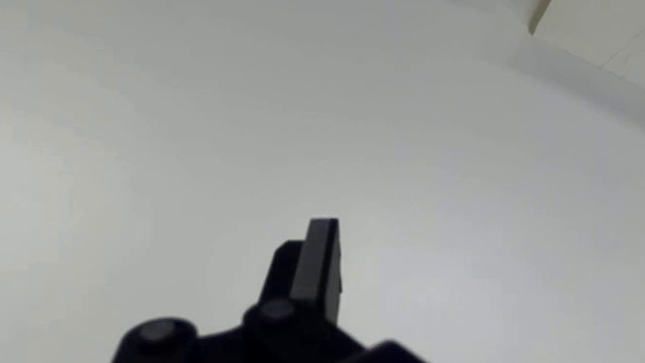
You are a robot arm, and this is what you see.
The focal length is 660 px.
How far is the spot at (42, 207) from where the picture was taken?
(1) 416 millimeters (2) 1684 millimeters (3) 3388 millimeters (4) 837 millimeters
1
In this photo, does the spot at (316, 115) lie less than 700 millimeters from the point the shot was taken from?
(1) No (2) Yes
2
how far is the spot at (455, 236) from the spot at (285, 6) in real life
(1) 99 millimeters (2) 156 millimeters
2
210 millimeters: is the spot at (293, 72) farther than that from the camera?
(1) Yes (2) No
1
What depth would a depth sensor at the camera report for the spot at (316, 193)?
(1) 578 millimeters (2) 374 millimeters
2
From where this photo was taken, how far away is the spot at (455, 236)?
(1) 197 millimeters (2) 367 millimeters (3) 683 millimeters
2
